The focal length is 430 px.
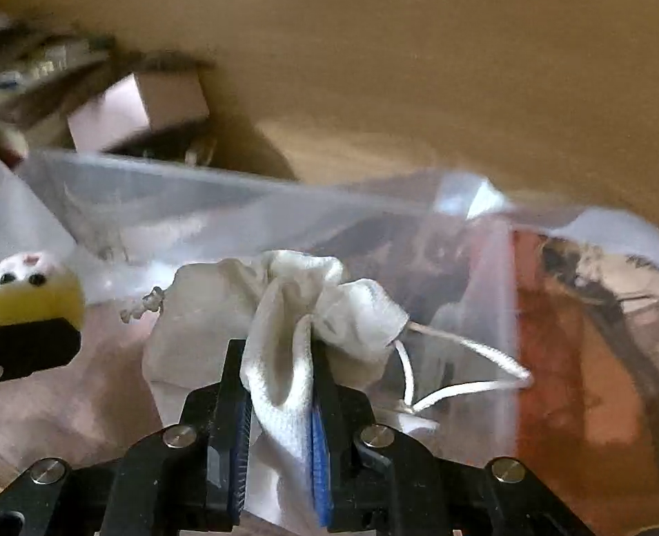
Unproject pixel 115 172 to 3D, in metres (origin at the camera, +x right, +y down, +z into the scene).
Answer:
(-0.111, -0.050, 0.199)

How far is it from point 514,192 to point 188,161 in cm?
21.6

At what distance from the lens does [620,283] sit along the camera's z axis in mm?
265

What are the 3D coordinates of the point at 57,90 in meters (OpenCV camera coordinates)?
(-0.177, -0.118, 0.221)

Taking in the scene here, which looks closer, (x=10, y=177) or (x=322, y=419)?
(x=322, y=419)

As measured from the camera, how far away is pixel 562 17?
17.7 cm

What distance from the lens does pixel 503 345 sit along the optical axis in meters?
0.130

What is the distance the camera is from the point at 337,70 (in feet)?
0.802

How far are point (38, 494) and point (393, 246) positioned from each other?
169 mm

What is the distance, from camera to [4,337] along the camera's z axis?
105 millimetres

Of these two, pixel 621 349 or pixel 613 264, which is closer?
pixel 621 349

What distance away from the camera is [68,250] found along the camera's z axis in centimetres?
24.4

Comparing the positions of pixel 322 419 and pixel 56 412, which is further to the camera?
pixel 56 412

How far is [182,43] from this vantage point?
25.7 centimetres

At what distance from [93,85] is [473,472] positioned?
10.69 inches

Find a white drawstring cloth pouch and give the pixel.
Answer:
(277, 327)

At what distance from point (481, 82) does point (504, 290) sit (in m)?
0.140

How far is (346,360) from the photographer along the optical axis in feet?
0.423
